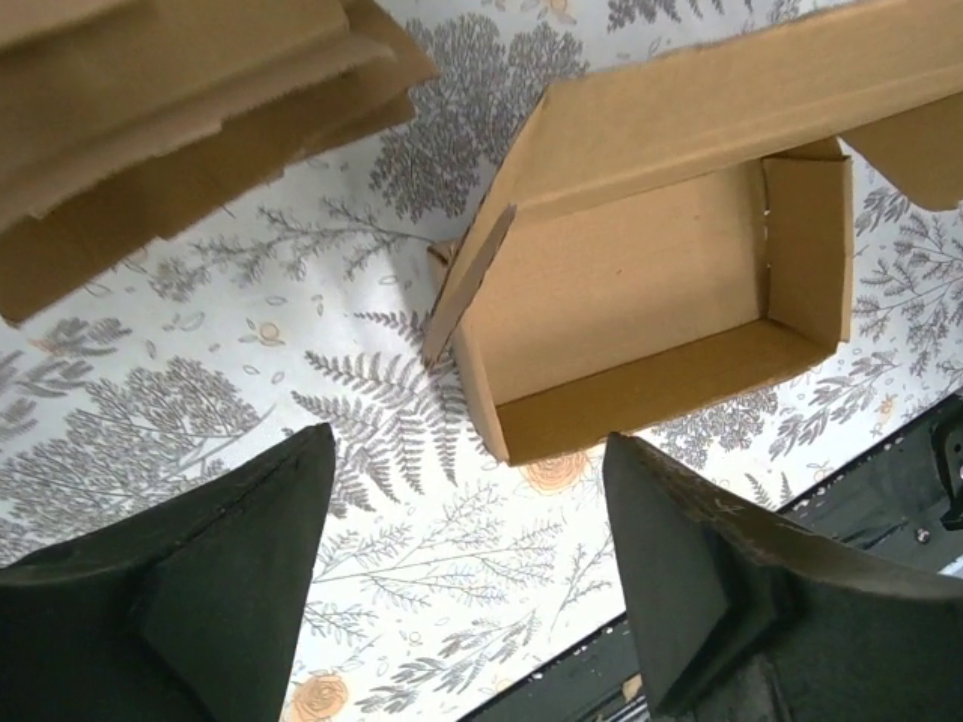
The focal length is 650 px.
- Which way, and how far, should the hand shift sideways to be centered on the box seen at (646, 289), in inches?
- 3.6 inches to the right
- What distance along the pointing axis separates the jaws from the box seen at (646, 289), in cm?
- 16.5 centimeters
